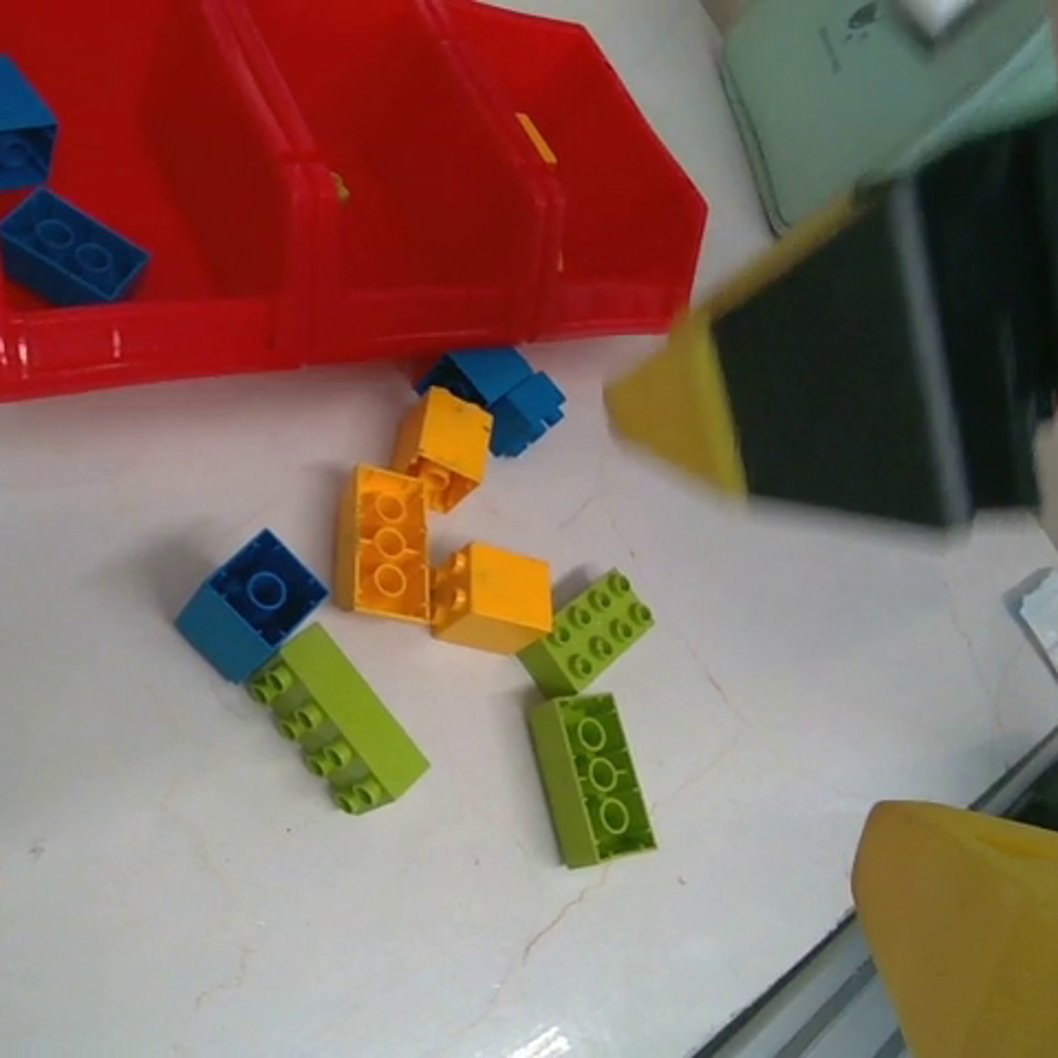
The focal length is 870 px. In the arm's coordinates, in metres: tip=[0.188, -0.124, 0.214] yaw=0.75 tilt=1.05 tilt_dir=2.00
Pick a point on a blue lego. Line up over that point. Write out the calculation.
Blue lego: at (252, 605)
Spot straight below the gripper: (92, 960)
Gap right in the image ≈ 0.027 m
Gap up in the image ≈ 0.104 m
Image right, in the arm's axes = (cos(yaw), sin(yaw)) = (cos(0.75), sin(0.75)) = (0.732, 0.682)
Image up, in the arm's axes = (-sin(yaw), cos(yaw)) = (-0.682, 0.732)
Move = gap right * image right + gap up * image up = 0.027 * (0.732, 0.682) + 0.104 * (-0.682, 0.732) = (-0.051, 0.095) m
Goal = tip + move = (0.188, -0.124) + (-0.051, 0.095) = (0.137, -0.029) m
Length of the move = sqrt((-0.051)^2 + 0.095^2) = 0.108 m
Lined up already (within 0.02 m)? 0.108 >= 0.02, so no
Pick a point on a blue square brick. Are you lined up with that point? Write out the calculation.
Blue square brick: at (12, 120)
Spot straight below the gripper: (92, 960)
Gap right in the image ≈ -0.084 m
Gap up in the image ≈ 0.279 m
Image right, in the arm's axes = (cos(yaw), sin(yaw)) = (cos(0.75), sin(0.75)) = (0.732, 0.682)
Image up, in the arm's axes = (-sin(yaw), cos(yaw)) = (-0.682, 0.732)
Move = gap right * image right + gap up * image up = -0.084 * (0.732, 0.682) + 0.279 * (-0.682, 0.732) = (-0.252, 0.147) m
Goal = tip + move = (0.188, -0.124) + (-0.252, 0.147) = (-0.064, 0.023) m
Length of the move = sqrt((-0.252)^2 + 0.147^2) = 0.292 m
Lined up (within 0.02 m)? 0.292 >= 0.02, so no
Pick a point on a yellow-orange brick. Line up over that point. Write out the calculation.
Yellow-orange brick: at (490, 596)
Spot straight below the gripper: (92, 960)
Gap right in the image ≈ 0.123 m
Gap up in the image ≈ 0.129 m
Image right, in the arm's axes = (cos(yaw), sin(yaw)) = (cos(0.75), sin(0.75)) = (0.732, 0.682)
Image up, in the arm's axes = (-sin(yaw), cos(yaw)) = (-0.682, 0.732)
Move = gap right * image right + gap up * image up = 0.123 * (0.732, 0.682) + 0.129 * (-0.682, 0.732) = (0.002, 0.178) m
Goal = tip + move = (0.188, -0.124) + (0.002, 0.178) = (0.190, 0.054) m
Length of the move = sqrt(0.002^2 + 0.178^2) = 0.178 m
Lined up already (within 0.02 m)? 0.178 >= 0.02, so no
